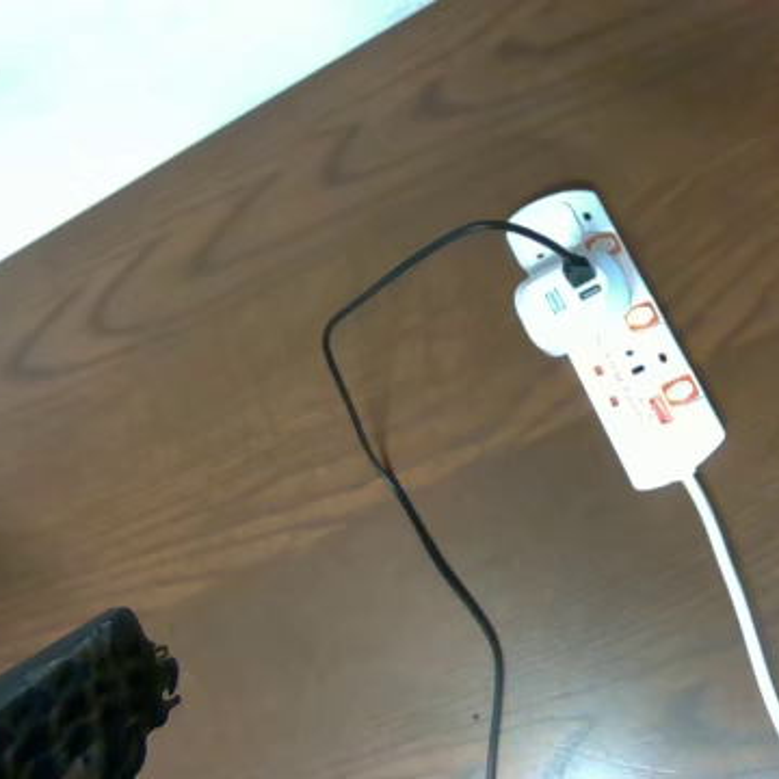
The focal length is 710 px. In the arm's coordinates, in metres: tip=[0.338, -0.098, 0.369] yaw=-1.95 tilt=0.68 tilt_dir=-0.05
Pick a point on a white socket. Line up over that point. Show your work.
White socket: pixel (632, 355)
Going straight down, the gripper lands at: (629, 556)
Gap right in the image ≈ 0.008 m
Gap up in the image ≈ 0.126 m
Image right, in the arm's axes = (cos(yaw), sin(yaw)) = (cos(-1.95), sin(-1.95)) = (-0.370, -0.929)
Image up, in the arm's axes = (-sin(yaw), cos(yaw)) = (0.929, -0.370)
Move = gap right × image right + gap up × image up = 0.008 × (-0.370, -0.929) + 0.126 × (0.929, -0.370) = (0.114, -0.054) m
New position = tip + move = (0.338, -0.098) + (0.114, -0.054) = (0.452, -0.152) m
Distance to move = √(0.114² + (-0.054)²) = 0.126 m
Lined up before the move (within 0.02 m)? 0.126 ≥ 0.02, so no
